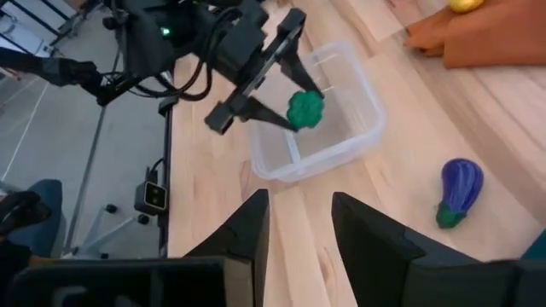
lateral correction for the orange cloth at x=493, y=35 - right
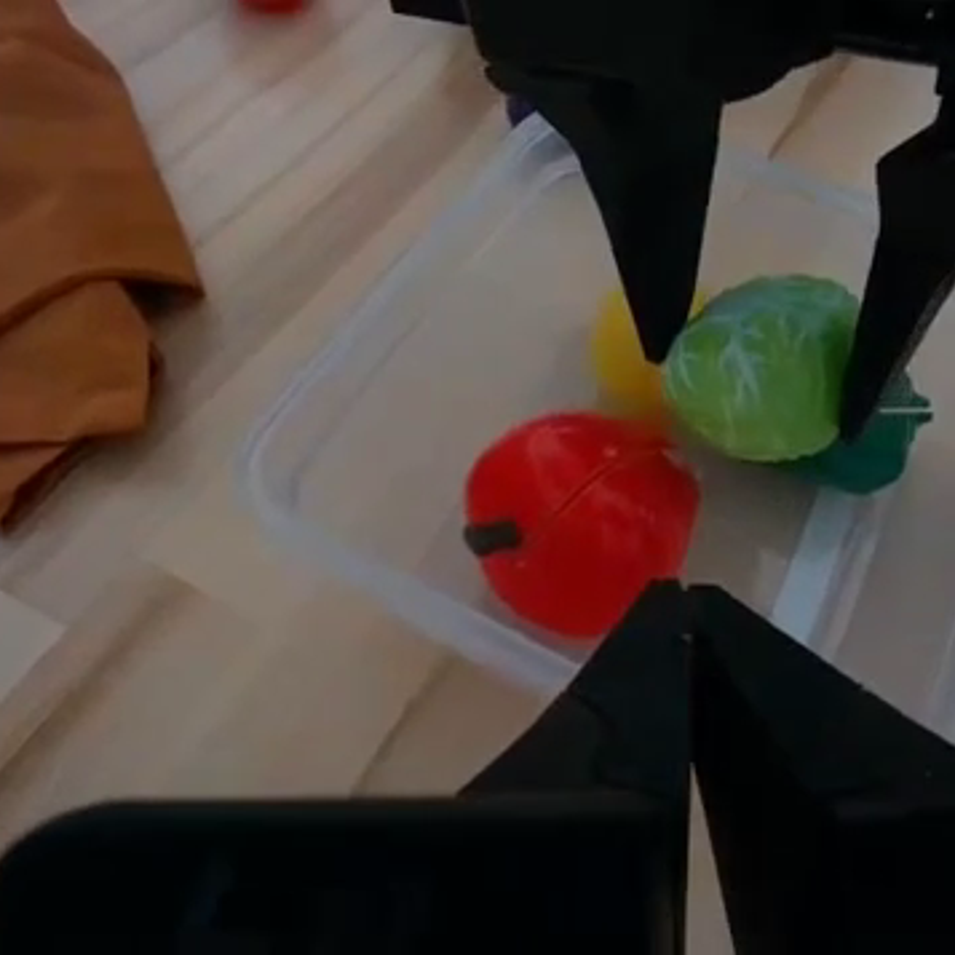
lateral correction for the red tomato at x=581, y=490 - left
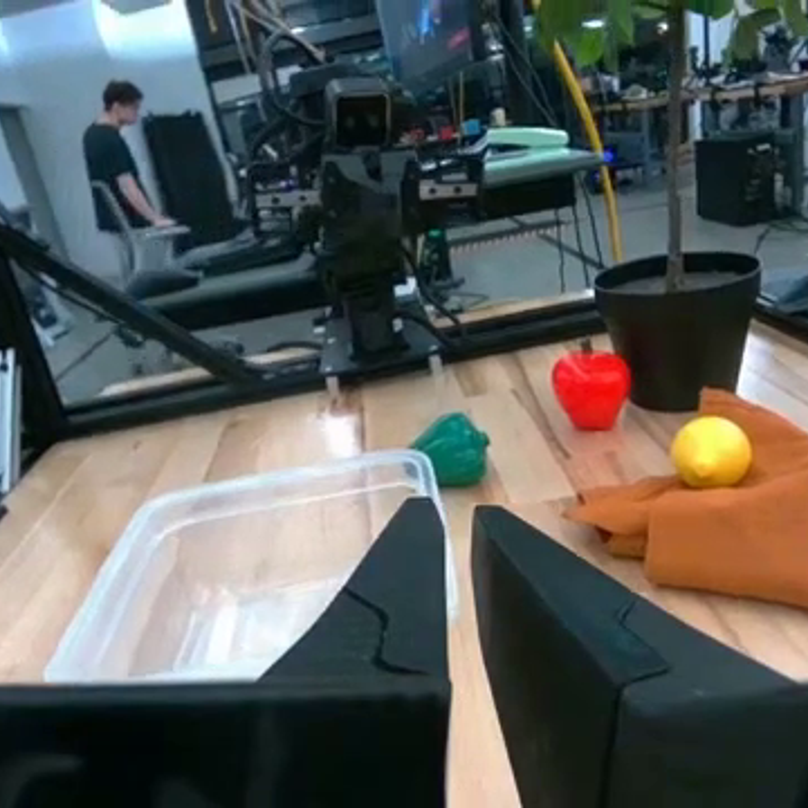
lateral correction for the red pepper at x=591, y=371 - right
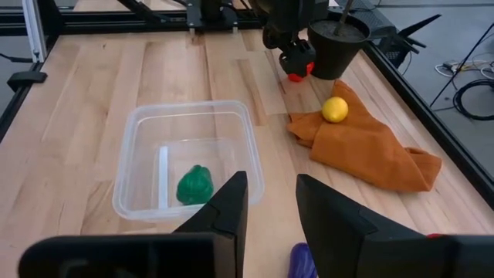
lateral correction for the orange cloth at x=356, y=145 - right
